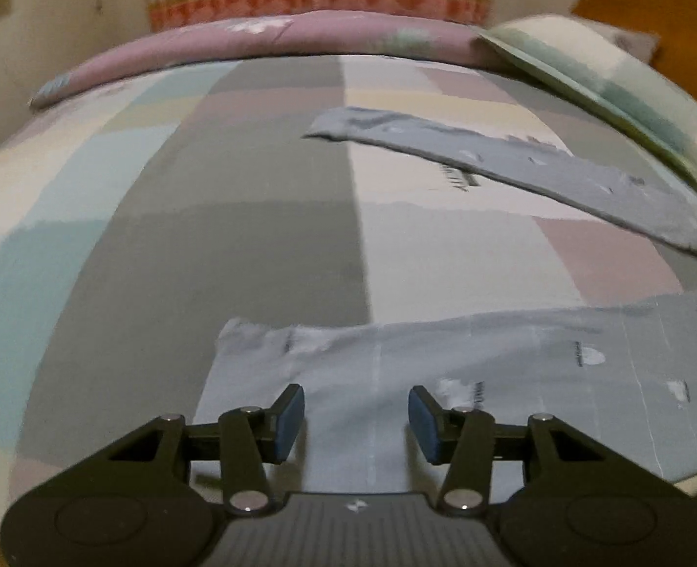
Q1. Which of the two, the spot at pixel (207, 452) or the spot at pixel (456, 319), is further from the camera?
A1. The spot at pixel (456, 319).

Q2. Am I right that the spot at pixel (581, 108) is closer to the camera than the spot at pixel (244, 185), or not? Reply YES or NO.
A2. NO.

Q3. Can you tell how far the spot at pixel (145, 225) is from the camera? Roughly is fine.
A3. 273 millimeters.

